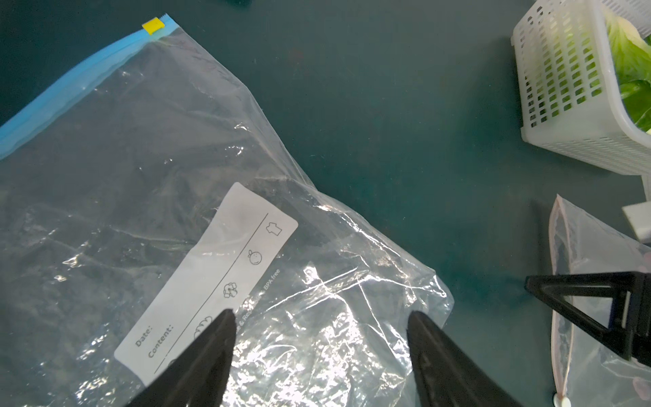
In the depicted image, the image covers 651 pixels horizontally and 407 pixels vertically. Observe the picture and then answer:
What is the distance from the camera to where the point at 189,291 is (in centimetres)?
16.5

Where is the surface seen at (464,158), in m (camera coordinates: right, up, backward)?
(0.179, 0.044, -0.286)

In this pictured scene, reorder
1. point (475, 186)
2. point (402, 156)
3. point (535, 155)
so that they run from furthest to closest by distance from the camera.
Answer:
1. point (535, 155)
2. point (475, 186)
3. point (402, 156)

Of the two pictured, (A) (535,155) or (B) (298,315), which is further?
(A) (535,155)

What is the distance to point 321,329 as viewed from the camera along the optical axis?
0.638ft

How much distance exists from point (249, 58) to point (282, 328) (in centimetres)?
22.4

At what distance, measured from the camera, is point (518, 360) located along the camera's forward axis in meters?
0.264

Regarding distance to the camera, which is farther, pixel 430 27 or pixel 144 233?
pixel 430 27

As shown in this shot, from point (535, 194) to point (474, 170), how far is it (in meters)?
0.119

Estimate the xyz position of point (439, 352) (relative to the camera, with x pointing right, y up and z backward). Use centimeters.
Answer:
(3.7, -4.7, -7.3)

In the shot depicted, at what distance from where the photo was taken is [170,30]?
0.188 metres

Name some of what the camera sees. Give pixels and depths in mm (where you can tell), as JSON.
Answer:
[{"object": "yellow slider", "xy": [153, 25], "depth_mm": 183}, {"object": "leaf", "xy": [631, 53]}, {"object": "clear zipper bag", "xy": [158, 169]}]

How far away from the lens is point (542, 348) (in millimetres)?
279

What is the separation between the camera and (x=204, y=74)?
19.4 cm

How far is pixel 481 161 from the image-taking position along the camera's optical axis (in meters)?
0.296

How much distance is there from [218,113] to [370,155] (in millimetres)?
148

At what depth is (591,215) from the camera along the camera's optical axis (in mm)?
350

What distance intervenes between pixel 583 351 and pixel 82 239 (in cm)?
54.0
